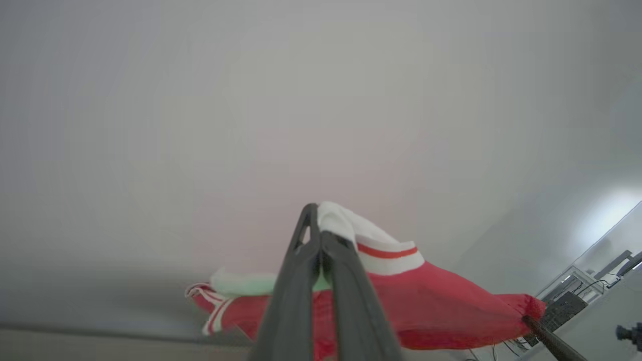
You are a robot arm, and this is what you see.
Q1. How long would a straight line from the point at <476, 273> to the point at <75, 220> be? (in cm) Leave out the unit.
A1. 77

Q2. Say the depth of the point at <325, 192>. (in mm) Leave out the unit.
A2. 339

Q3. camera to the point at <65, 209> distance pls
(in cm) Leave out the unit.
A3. 25

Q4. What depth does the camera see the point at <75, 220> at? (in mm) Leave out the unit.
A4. 257

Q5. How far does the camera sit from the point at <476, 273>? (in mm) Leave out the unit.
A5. 602

